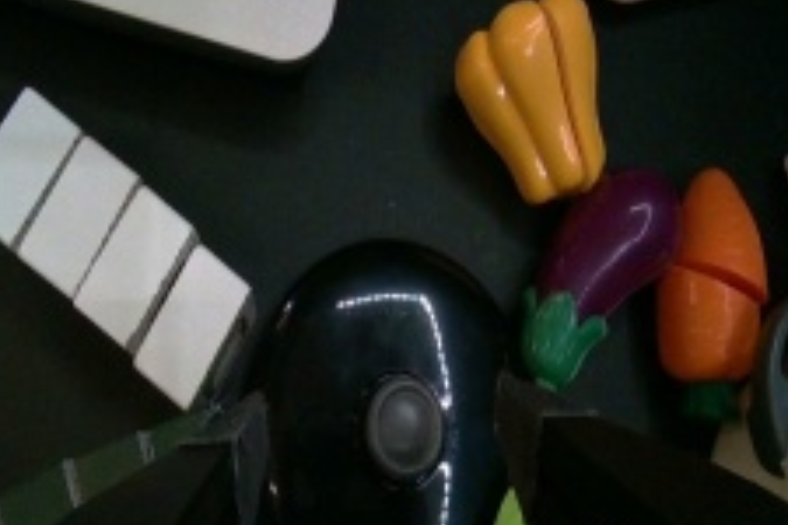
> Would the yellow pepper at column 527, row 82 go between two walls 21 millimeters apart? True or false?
False.
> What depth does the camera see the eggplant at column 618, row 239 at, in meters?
Close to 0.220 meters.
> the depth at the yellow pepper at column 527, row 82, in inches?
About 9.0 inches from the camera.
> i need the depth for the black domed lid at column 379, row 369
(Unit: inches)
8.6 inches or so.
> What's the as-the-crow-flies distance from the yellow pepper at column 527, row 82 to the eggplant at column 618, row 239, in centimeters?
approx 6.2 centimeters
